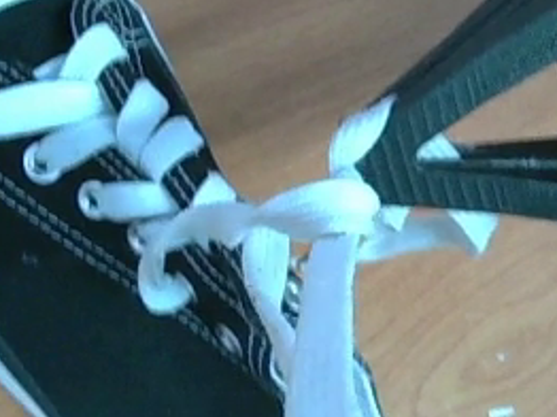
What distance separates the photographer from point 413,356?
0.907 ft

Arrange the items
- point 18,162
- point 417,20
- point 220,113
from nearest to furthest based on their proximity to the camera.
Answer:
point 18,162
point 220,113
point 417,20

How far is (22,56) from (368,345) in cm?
13.9

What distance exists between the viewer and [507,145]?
193 mm

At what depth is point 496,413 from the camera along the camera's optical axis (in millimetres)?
282

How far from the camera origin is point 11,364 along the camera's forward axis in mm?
206

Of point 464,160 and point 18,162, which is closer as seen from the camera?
point 464,160

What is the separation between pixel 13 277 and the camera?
0.208 metres

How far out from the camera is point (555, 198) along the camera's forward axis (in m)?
0.170

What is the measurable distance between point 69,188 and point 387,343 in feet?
0.395

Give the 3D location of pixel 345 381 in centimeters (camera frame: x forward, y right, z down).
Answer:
(9.4, 0.8, 2.0)

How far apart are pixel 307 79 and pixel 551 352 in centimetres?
13.2

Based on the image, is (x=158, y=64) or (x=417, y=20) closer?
(x=158, y=64)

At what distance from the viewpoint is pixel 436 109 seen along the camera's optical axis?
16.5cm

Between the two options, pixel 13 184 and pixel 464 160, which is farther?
pixel 13 184

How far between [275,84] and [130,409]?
5.02 inches

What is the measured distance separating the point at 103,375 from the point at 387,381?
102mm

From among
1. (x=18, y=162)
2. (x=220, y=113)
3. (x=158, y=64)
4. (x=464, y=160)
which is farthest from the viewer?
(x=220, y=113)

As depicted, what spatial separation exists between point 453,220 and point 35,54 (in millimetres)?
112

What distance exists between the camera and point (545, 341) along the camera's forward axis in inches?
11.76

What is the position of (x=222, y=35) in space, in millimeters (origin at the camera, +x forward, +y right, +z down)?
(286, -19, -59)

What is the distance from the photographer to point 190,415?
0.212 meters

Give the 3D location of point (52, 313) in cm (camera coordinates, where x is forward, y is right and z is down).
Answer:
(20.8, -5.6, 2.6)
